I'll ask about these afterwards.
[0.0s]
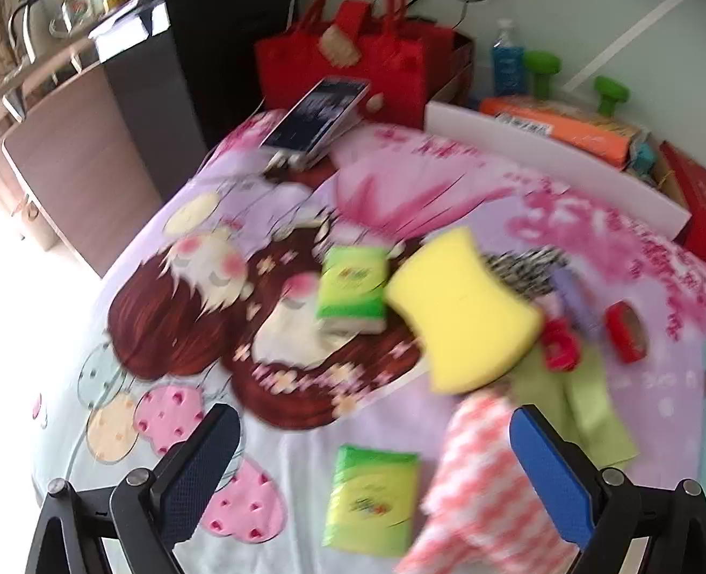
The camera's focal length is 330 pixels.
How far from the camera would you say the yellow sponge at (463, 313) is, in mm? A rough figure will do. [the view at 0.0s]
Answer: 190 millimetres
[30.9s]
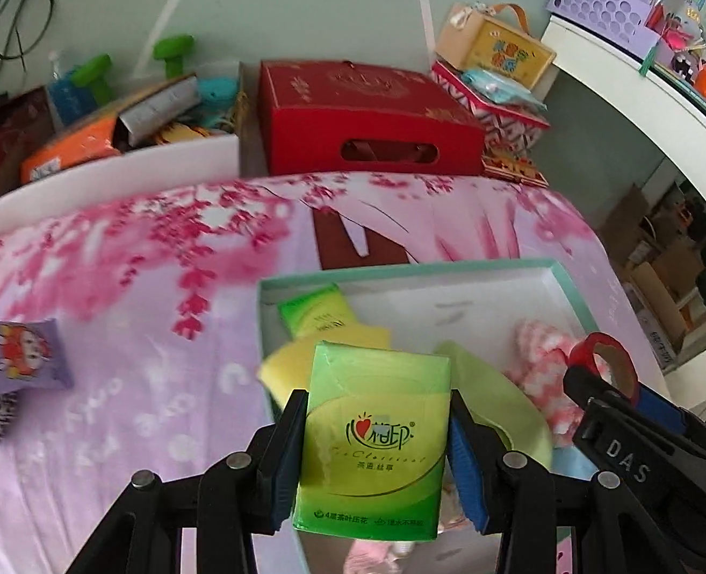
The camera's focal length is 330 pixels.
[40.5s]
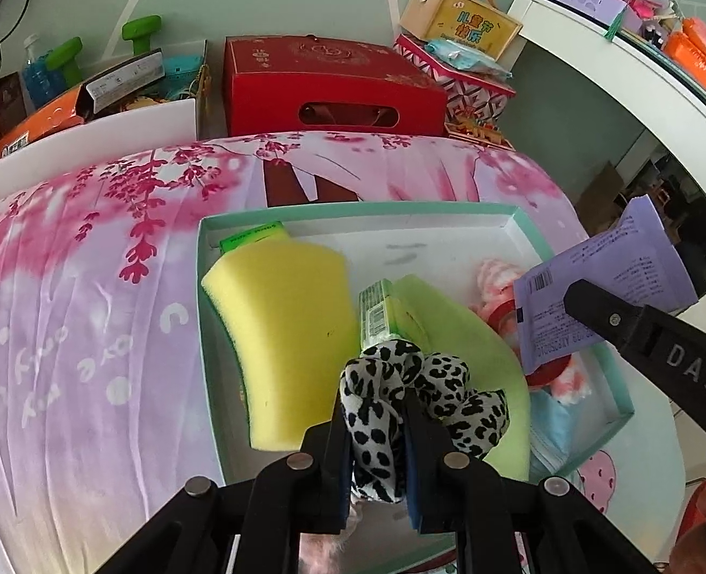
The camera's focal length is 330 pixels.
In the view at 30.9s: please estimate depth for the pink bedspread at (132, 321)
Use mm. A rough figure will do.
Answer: 215 millimetres
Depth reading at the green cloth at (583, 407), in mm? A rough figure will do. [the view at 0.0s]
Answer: 167 millimetres
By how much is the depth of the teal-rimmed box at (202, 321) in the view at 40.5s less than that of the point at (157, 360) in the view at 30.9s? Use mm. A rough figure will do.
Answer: 32 millimetres
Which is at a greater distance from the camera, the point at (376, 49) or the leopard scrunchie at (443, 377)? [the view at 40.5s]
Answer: the point at (376, 49)
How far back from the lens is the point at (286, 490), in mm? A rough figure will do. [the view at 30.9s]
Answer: 73 millimetres
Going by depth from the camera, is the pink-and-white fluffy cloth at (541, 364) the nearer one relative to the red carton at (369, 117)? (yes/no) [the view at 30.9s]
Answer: yes
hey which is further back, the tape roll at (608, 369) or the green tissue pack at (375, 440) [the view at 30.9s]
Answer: the tape roll
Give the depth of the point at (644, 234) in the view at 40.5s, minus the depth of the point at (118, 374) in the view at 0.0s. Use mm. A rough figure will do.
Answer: -118 millimetres
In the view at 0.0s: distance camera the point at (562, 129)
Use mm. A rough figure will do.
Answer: 346 millimetres
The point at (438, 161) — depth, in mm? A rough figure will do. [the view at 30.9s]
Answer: 474 millimetres
